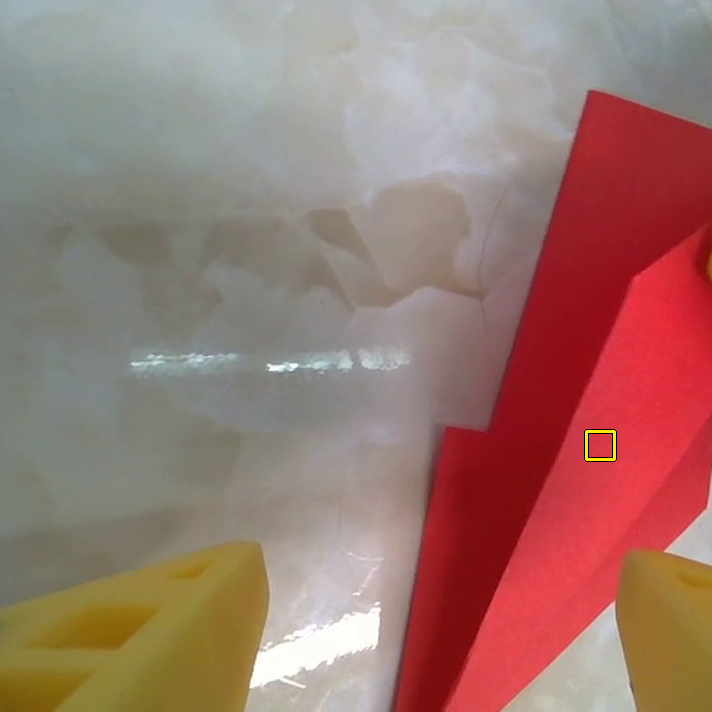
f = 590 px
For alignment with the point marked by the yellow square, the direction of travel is right.
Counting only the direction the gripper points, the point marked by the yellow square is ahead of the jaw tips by 34 millimetres.
